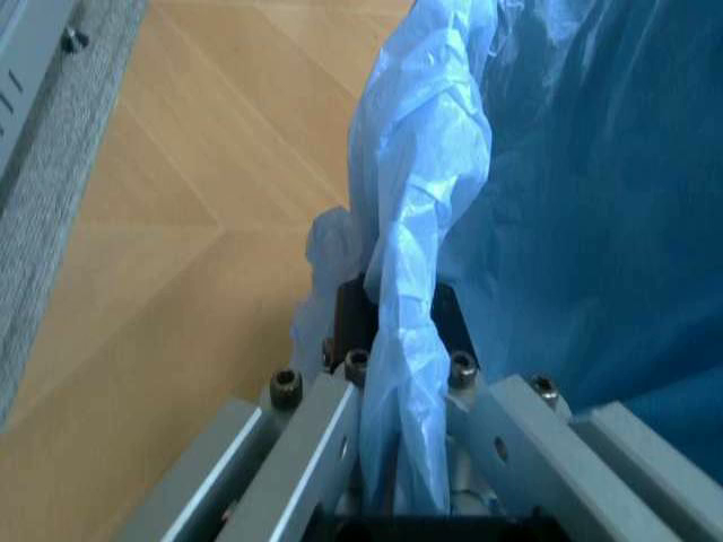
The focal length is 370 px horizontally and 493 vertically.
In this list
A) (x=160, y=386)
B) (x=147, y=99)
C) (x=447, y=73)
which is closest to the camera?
(x=447, y=73)

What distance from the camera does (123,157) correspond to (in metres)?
0.556

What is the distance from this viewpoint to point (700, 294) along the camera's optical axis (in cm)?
18.0

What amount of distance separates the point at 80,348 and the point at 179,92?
1.161 feet

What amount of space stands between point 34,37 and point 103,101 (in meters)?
0.104

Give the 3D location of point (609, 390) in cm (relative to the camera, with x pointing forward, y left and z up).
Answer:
(21.5, -15.1, -5.3)

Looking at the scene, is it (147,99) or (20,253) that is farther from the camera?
(147,99)

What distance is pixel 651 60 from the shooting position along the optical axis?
158mm

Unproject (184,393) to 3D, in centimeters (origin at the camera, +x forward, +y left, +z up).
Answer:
(42.4, 20.5, -10.7)

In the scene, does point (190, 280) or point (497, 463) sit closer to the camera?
point (497, 463)

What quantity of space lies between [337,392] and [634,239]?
19.8cm

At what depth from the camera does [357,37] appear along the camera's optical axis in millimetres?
704

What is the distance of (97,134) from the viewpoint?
56.9 centimetres

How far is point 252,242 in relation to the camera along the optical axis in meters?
0.510

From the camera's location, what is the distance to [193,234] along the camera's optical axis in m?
0.510

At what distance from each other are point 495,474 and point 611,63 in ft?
0.527

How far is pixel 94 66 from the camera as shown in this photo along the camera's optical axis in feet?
2.073

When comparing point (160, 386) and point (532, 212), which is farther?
point (160, 386)

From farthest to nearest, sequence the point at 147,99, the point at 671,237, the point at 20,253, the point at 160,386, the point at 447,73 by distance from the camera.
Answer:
the point at 147,99 → the point at 20,253 → the point at 160,386 → the point at 671,237 → the point at 447,73

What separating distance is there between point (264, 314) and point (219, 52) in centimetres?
41.9

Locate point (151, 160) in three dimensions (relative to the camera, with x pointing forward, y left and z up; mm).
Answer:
(557, 321, 130)

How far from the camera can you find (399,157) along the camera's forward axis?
10.1cm
